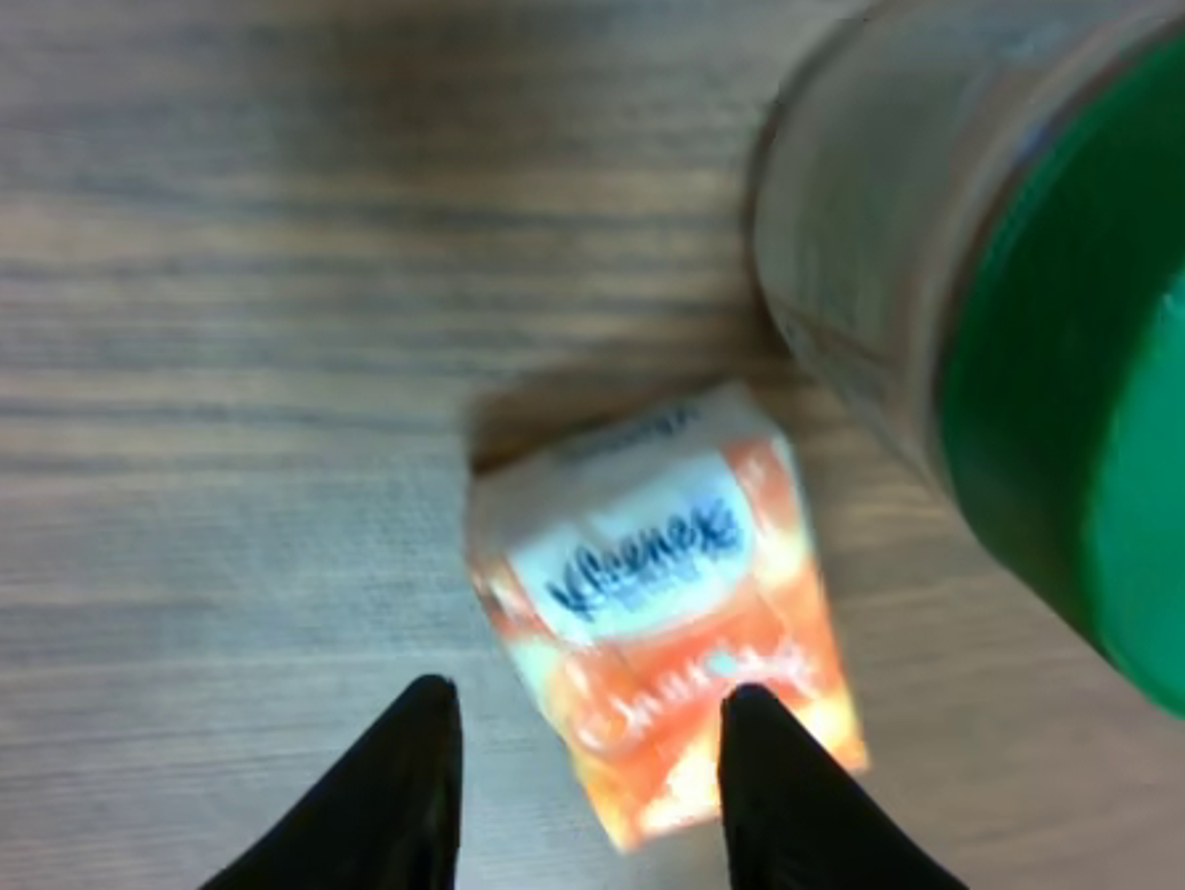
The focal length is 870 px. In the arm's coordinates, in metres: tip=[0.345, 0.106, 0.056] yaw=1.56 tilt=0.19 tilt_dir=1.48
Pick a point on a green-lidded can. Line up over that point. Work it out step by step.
Green-lidded can: pixel (1106, 213)
Going straight down, the gripper lands at: (554, 537)
Error right in the image ≈ 0.038 m
Error up in the image ≈ 0.056 m
Image right, in the arm's axes = (cos(yaw), sin(yaw)) = (cos(1.56), sin(1.56)) = (0.011, 1.000)
Image up, in the arm's axes = (-sin(yaw), cos(yaw)) = (-1.000, 0.011)
Move = error right × image right + error up × image up = 0.038 × (0.011, 1.000) + 0.056 × (-1.000, 0.011) = (-0.056, 0.039) m
Goal = tip + move = (0.345, 0.106) + (-0.056, 0.039) = (0.289, 0.145) m
Distance to move = √((-0.056)² + 0.039²) = 0.068 m
Already lined up (within 0.02 m)? 0.068 ≥ 0.02, so no
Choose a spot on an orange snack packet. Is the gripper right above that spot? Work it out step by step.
Orange snack packet: pixel (641, 553)
Going straight down, the gripper lands at: (554, 537)
Error right in the image ≈ 0.013 m
Error up in the image ≈ -0.002 m
Image right, in the arm's axes = (cos(yaw), sin(yaw)) = (cos(1.56), sin(1.56)) = (0.011, 1.000)
Image up, in the arm's axes = (-sin(yaw), cos(yaw)) = (-1.000, 0.011)
Move = error right × image right + error up × image up = 0.013 × (0.011, 1.000) + (-0.002) × (-1.000, 0.011) = (0.002, 0.013) m
Goal = tip + move = (0.345, 0.106) + (0.002, 0.013) = (0.347, 0.119) m
Distance to move = √(0.002² + 0.013²) = 0.013 m
Lined up (within 0.02 m)? 0.013 < 0.02, so yes
